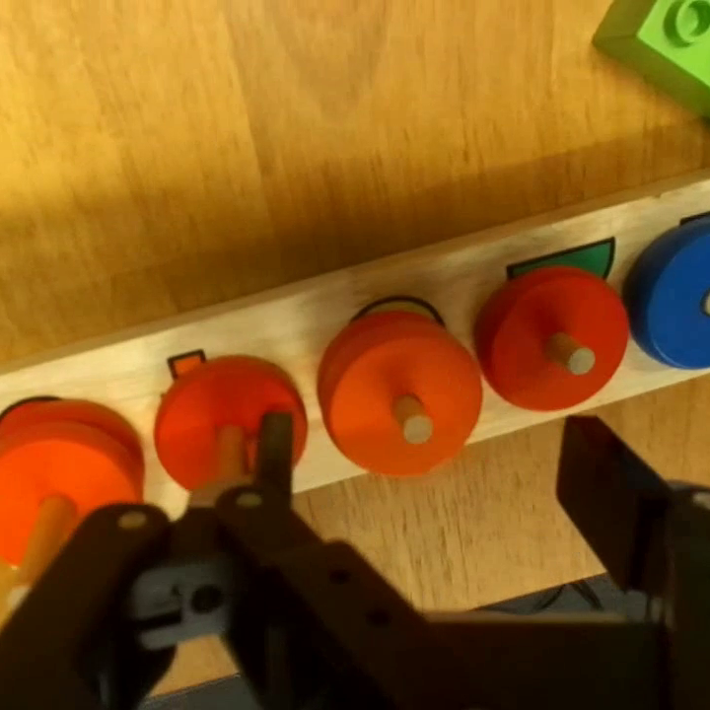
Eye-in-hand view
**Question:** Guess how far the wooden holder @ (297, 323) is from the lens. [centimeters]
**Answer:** 17.1

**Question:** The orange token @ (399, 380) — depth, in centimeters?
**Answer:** 15.8

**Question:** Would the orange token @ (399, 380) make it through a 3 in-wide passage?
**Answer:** Yes.

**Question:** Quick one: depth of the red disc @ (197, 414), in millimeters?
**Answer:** 166

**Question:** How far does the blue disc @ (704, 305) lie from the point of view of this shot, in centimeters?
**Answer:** 16.7

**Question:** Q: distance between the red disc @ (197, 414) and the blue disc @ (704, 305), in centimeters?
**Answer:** 11.9

